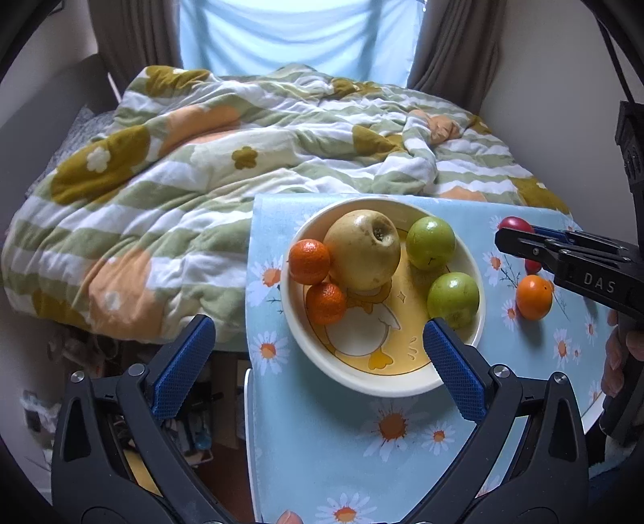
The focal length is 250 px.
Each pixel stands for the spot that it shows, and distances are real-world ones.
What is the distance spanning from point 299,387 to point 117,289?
0.463 m

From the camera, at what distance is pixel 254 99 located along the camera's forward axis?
0.666m

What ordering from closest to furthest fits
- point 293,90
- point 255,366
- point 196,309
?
point 255,366 < point 196,309 < point 293,90

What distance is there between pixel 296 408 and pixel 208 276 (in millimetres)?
309

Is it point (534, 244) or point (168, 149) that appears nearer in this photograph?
point (534, 244)

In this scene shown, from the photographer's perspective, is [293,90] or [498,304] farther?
[293,90]

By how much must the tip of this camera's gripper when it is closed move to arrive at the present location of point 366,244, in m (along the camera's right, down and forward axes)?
(0.037, -0.037, 0.062)

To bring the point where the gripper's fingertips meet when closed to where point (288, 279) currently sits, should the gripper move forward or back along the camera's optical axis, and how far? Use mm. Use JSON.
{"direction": "forward", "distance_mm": 74}

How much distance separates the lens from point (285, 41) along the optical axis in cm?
98.5

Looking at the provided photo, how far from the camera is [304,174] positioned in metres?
0.587

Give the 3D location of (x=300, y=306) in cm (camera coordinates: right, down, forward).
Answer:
(-1.7, 5.1, 20.6)

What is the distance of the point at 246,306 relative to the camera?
0.719 ft

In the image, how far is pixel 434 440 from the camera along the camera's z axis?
0.159m

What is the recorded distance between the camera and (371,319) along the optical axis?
221mm

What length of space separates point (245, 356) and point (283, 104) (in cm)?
80.5

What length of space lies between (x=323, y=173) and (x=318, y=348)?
1.532 ft

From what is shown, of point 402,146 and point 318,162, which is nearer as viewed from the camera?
point 318,162

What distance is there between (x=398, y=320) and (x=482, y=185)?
0.629 meters

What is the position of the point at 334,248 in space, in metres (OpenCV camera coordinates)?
(0.011, 0.002, 0.204)

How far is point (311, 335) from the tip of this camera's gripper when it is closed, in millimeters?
75

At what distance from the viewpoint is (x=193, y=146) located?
1.830 feet

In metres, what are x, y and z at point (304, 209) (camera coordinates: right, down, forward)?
(-0.019, -0.044, 0.296)

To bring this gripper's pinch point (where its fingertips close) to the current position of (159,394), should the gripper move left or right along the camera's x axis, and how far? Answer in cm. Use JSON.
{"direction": "left", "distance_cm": 5.1}

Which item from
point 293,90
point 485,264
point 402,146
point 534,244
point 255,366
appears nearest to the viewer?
point 534,244

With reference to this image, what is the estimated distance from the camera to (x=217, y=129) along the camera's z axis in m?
0.632

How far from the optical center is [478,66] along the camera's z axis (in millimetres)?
913

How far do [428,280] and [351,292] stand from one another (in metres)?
0.087
